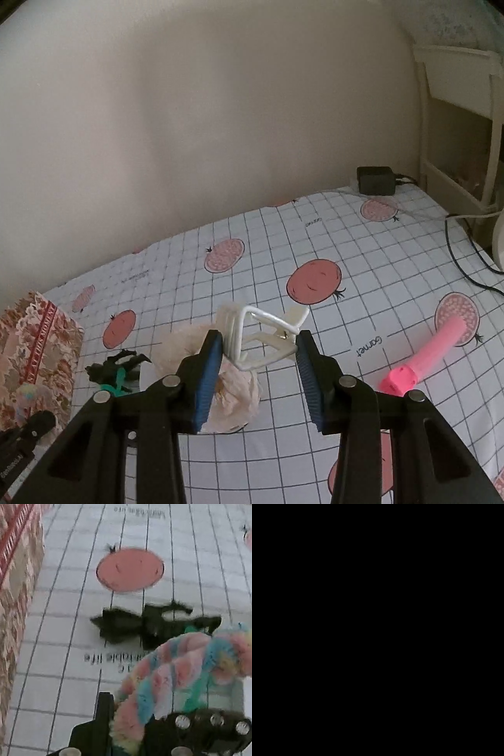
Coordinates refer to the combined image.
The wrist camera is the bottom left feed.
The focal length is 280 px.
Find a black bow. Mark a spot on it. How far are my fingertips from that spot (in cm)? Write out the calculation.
Where the fingertips would meet: pixel (119, 701), depth ≈ 13.1 cm
Black bow: pixel (153, 623), depth ≈ 21.9 cm
Forward = object depth − fingertip depth = 21.9 − 13.1 = 8.8 cm
Right of the fingertips ≈ 2.7 cm
Down from the fingertips ≈ -3.9 cm
Straight-line distance = √(forward² + right² + down²) = √(8.8² + 2.7² + (-3.9)²) = 10.0 cm
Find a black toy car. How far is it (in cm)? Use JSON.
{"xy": [222, 728], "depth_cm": 17.0}
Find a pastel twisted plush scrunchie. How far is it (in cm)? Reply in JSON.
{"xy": [185, 666], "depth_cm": 8.5}
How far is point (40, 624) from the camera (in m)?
0.240
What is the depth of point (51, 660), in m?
0.222
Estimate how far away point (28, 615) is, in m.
0.245
